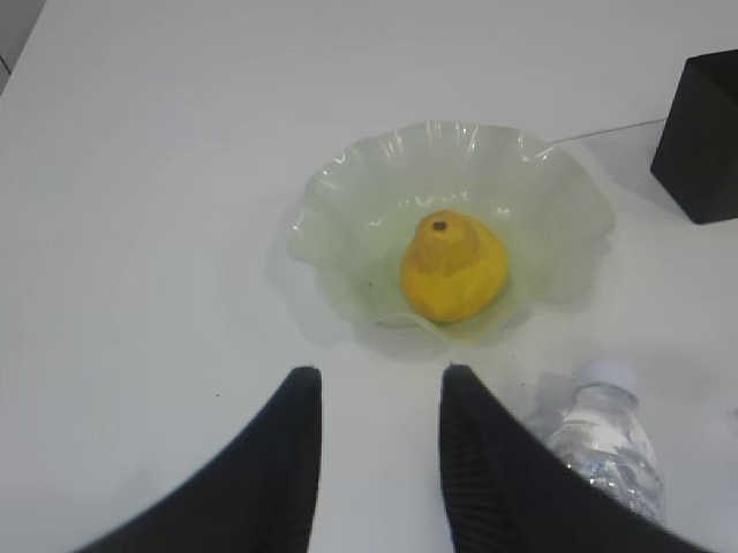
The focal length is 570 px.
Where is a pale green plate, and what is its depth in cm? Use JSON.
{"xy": [498, 175], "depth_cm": 45.6}
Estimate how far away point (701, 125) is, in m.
0.410
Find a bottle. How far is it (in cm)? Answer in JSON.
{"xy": [601, 440], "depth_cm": 28.1}
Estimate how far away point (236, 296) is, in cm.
43.5
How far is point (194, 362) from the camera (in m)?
0.397
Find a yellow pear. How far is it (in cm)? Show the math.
Pixel: (454, 259)
Endpoints: (408, 247), (498, 291)
Apparent size = √((498 - 408)² + (291 - 247)²) = 100 px
Actual size ≈ 6.7 cm
Depth = focal length × actual size / apparent size = 570 × 6.7 / 100 = 38.2 cm
